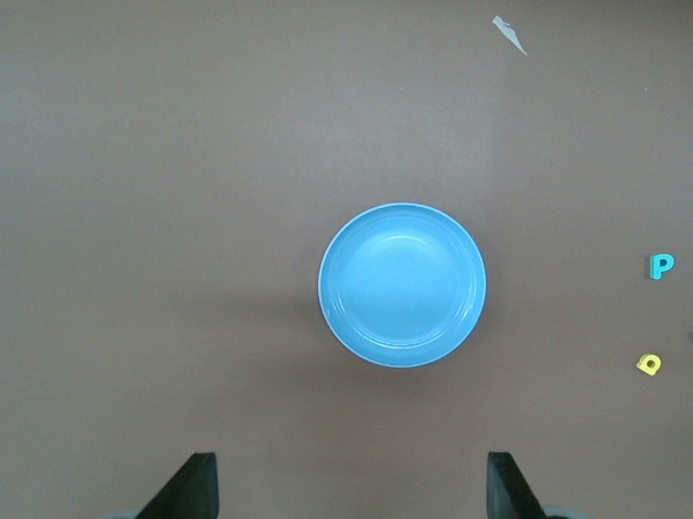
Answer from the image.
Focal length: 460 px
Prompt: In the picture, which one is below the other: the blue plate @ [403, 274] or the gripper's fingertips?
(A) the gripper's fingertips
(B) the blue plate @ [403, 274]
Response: A

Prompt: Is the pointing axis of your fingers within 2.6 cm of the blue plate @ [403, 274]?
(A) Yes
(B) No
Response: B

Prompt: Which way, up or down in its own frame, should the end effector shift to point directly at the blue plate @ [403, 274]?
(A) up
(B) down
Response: A

